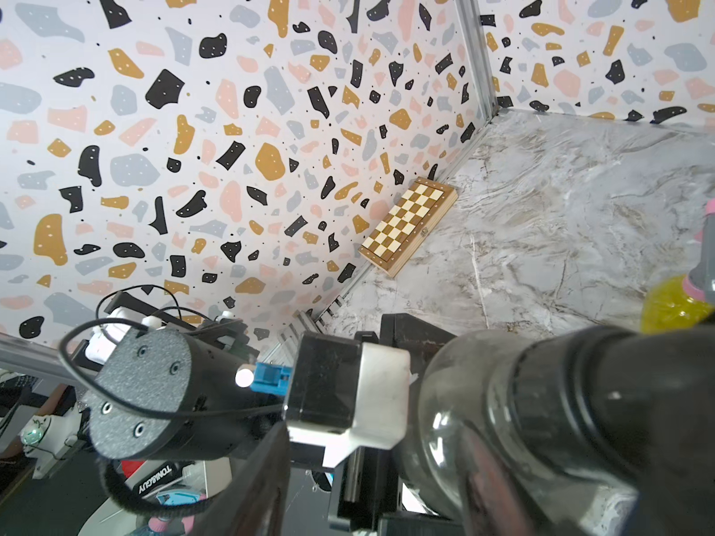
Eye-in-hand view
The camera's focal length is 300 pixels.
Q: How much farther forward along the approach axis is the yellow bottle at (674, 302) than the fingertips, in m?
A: 0.219 m.
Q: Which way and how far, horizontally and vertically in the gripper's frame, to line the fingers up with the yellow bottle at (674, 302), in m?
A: Right 0.329 m; down 0.092 m.
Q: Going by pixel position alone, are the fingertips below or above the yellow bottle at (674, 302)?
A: Below.
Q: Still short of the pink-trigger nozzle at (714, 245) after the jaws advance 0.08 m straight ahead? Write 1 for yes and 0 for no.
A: 1
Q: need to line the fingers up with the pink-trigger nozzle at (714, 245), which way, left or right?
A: Right.
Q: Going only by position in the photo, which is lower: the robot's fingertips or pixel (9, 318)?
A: The robot's fingertips.
